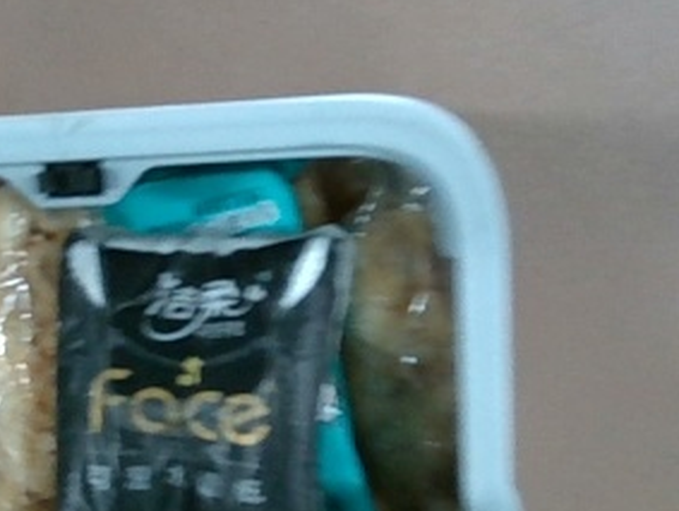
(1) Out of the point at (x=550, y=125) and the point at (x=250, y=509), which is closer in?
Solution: the point at (x=250, y=509)
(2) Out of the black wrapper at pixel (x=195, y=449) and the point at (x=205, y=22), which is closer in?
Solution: the black wrapper at pixel (x=195, y=449)
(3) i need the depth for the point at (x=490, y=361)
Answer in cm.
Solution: 16.1 cm
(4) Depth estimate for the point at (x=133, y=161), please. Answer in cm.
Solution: 15.8 cm
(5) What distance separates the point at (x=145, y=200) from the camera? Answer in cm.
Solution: 16.7 cm
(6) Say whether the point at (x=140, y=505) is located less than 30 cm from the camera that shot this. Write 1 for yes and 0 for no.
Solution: 1
